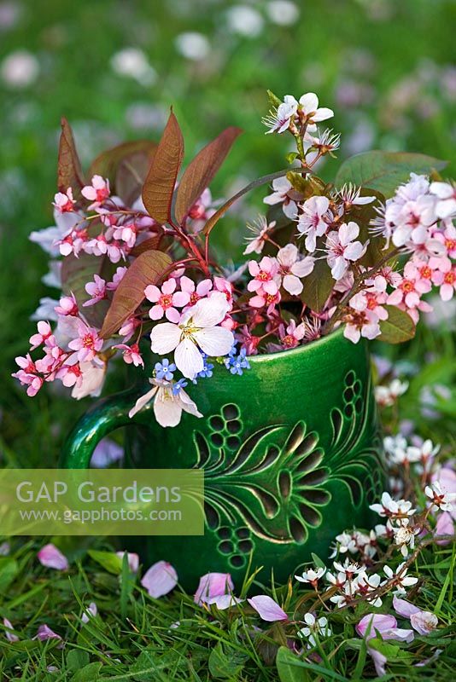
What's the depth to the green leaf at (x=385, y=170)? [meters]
The depth is 0.510 m.

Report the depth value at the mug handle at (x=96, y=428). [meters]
It's 0.518 m away.

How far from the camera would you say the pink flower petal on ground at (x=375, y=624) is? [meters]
Its depth is about 0.497 m.

